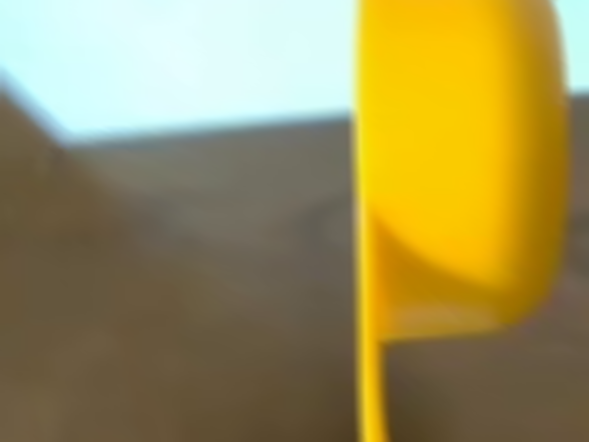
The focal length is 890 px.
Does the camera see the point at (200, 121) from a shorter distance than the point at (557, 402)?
no
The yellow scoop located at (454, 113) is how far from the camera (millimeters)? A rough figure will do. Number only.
114
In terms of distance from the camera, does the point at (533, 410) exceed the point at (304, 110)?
no
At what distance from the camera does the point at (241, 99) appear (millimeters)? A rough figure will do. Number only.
726
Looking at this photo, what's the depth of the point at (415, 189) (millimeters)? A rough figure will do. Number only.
113
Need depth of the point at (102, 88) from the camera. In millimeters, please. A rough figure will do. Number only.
861
